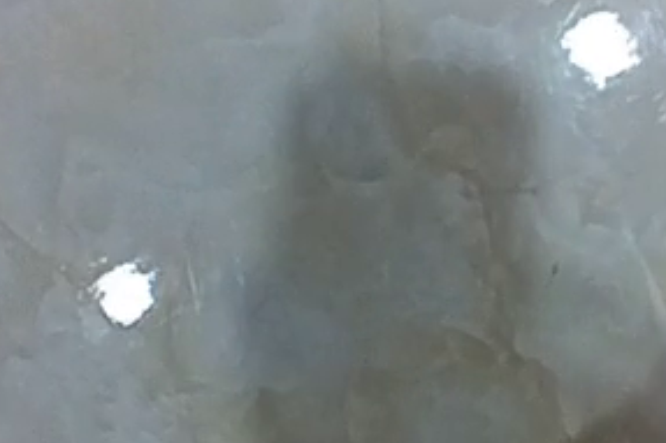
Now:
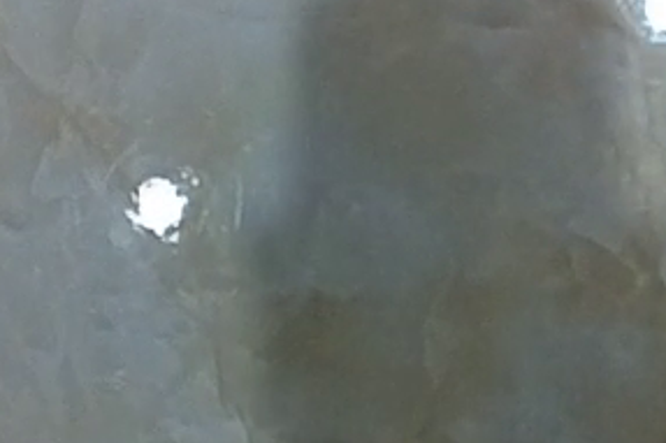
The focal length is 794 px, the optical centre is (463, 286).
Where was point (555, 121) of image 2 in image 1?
[422, 245]
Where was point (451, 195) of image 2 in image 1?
[352, 307]
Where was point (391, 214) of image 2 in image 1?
[310, 325]
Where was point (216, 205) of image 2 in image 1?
[182, 329]
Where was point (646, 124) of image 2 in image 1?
[489, 239]
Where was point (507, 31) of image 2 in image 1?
[378, 182]
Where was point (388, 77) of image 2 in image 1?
[296, 225]
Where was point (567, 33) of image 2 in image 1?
[423, 178]
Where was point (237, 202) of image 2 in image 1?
[196, 326]
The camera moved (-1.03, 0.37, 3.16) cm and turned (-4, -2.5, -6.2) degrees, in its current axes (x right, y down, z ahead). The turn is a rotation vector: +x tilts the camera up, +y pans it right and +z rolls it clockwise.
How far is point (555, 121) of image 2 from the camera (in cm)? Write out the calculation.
Match in image 1: (422, 245)
Lens distortion: small
Without the rotation = (422, 245) rotated by (4, 2.5, 6.2) degrees = (464, 187)
Shift in x = 464 − 555 = -91 px
Pixels from centre = 464 − 463 = 1 px
Depth = (focal length × move right − pixels from centre × move ahead) ÷ shift = (794 × (-1.03) − 1 × 3.16) ÷ (-91) = (-817.82 − 3.16) ÷ (-91) = -820.98 ÷ (-91) = 9.0 cm
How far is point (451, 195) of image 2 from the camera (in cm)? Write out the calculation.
Match in image 1: (352, 307)
Lens distortion: small
Without the rotation = (352, 307) rotated by (4, 2.5, 6.2) degrees = (388, 241)
Shift in x = 388 − 451 = -63 px
Pixels from centre = 388 − 463 = -75 px
Depth = (focal length × move right − pixels from centre × move ahead) ÷ shift = (794 × (-1.03) − (-75) × 3.16) ÷ (-63) = (-817.82 − (-237)) ÷ (-63) = -580.82 ÷ (-63) = 9.2 cm
